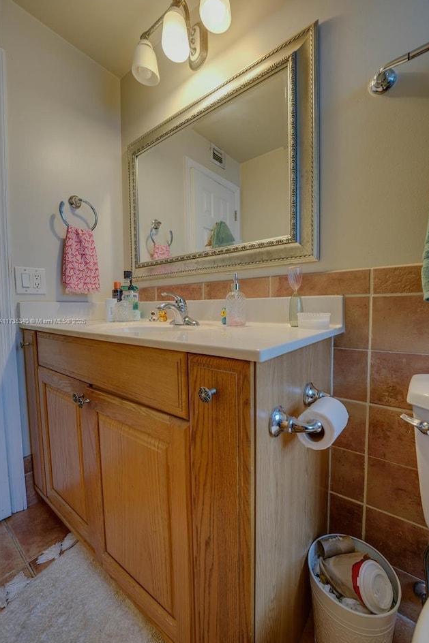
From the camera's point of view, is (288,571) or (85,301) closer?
(288,571)

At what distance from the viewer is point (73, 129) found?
4.28ft

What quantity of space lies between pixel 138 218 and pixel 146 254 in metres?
0.21

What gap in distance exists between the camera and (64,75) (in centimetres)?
126

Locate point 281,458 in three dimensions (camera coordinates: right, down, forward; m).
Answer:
(0.14, 0.29, 0.54)

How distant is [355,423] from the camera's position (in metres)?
0.79

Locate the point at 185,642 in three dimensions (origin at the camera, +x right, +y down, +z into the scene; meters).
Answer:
(-0.07, 0.73, 0.59)

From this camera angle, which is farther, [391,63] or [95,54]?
[95,54]

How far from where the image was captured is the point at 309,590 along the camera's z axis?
2.50 feet

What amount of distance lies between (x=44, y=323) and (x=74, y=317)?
17 centimetres

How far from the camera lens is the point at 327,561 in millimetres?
705

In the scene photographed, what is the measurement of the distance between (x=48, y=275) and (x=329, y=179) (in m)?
1.23

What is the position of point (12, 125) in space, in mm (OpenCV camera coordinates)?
(-851, -827, 1107)

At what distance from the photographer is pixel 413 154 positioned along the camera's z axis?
68 centimetres

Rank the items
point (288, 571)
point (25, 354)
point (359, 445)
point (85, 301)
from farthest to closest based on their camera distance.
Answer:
point (85, 301), point (25, 354), point (359, 445), point (288, 571)

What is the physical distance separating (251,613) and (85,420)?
60 cm

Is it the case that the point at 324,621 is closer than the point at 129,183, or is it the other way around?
the point at 324,621

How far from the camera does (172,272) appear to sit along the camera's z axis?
4.16ft

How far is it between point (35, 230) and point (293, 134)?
113cm

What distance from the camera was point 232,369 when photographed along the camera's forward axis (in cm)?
46

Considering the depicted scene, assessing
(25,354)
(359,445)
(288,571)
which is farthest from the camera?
(25,354)

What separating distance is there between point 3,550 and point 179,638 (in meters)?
0.80

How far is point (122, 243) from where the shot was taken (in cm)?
153
